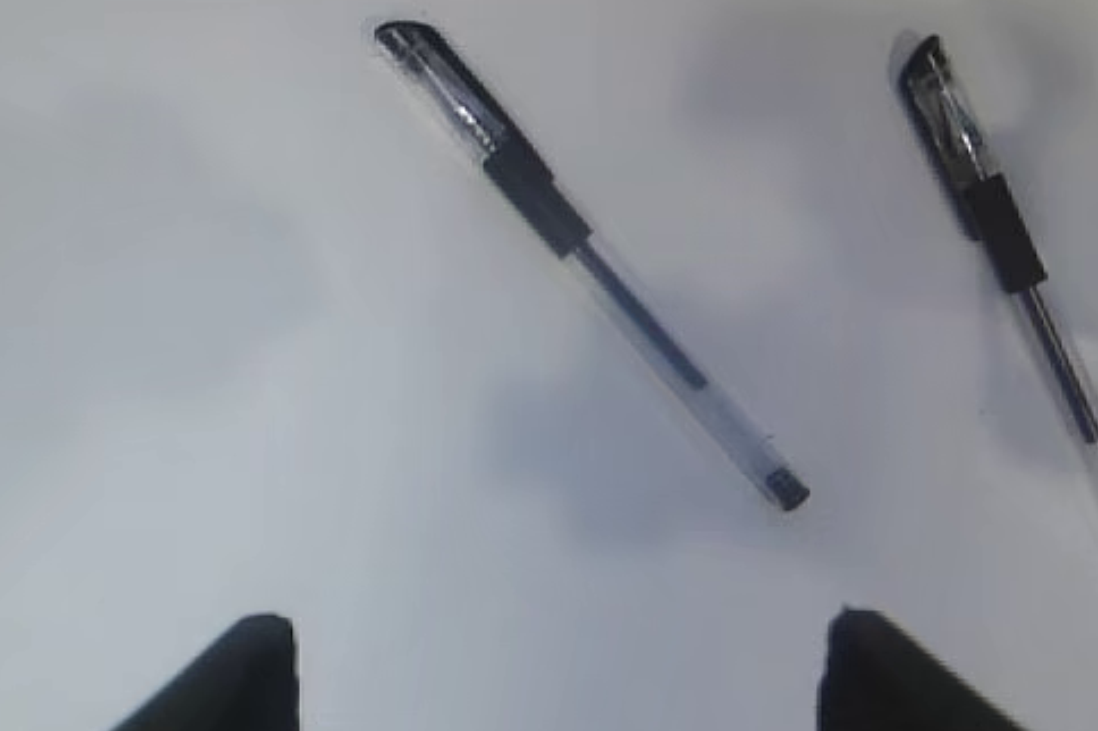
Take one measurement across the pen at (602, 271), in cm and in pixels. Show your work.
Real span ≈ 15.0 cm
Endpoints: (393, 20), (797, 505)
Span in the image = √((797 − 393)² + (505 − 20)²) = 631 px
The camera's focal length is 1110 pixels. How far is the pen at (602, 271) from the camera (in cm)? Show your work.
Depth = focal length × real span ÷ span in the image = 1110 × 15.0 ÷ 631 = 26.4 cm
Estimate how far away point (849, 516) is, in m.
0.280
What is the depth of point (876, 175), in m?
0.286
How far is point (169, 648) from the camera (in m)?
0.249
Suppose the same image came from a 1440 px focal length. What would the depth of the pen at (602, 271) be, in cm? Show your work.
Depth = focal length × real span ÷ span in the image = 1440 × 15.0 ÷ 631 = 34.2 cm
